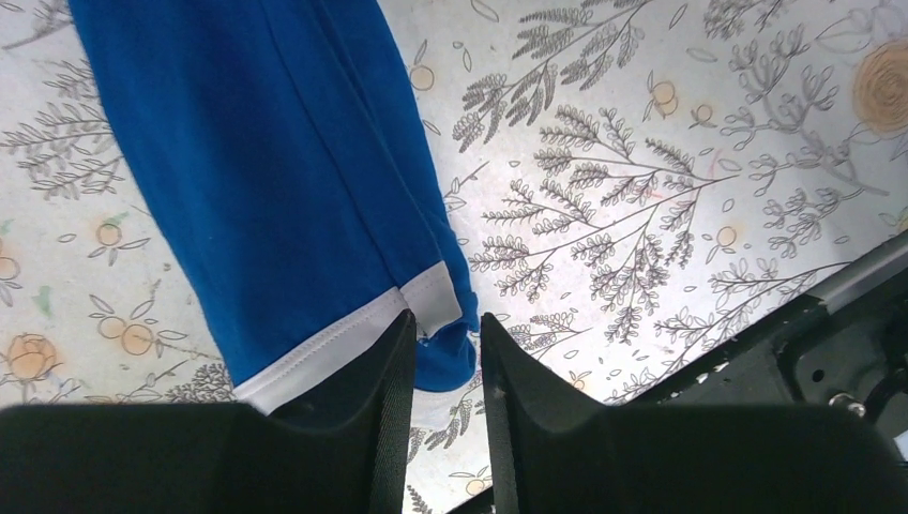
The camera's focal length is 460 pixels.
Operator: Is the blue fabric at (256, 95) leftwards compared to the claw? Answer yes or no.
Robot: Yes
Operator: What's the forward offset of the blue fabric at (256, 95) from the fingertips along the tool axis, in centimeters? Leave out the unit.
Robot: 6.8
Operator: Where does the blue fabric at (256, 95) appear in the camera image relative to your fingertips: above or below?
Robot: Above
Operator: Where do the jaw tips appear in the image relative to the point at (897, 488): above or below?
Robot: Above
